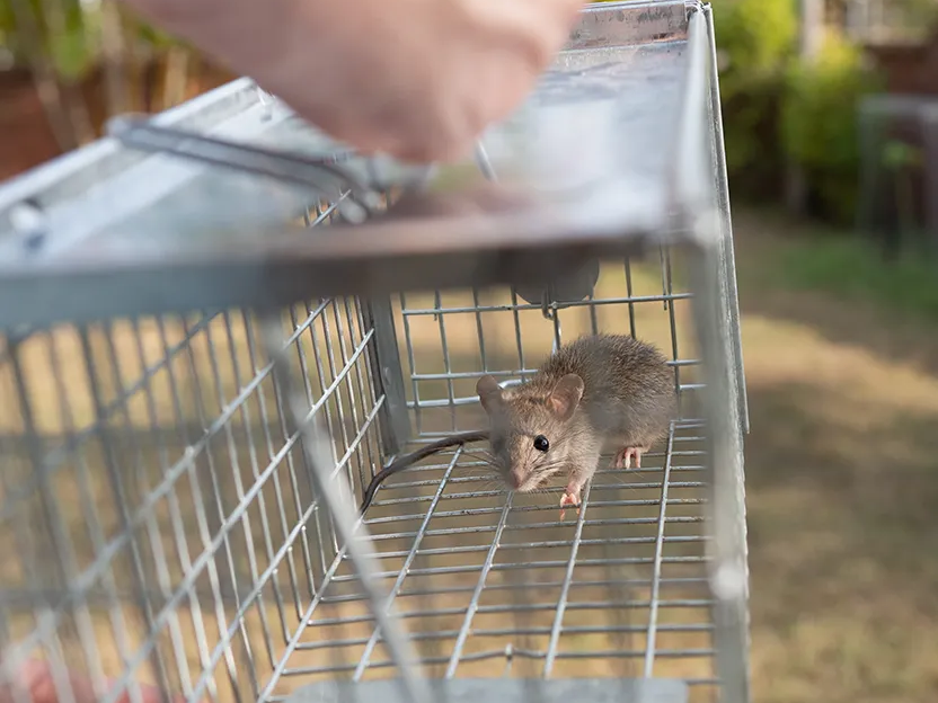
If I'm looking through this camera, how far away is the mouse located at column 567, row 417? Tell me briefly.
From the lens, the mouse located at column 567, row 417 is about 29.9 in away.
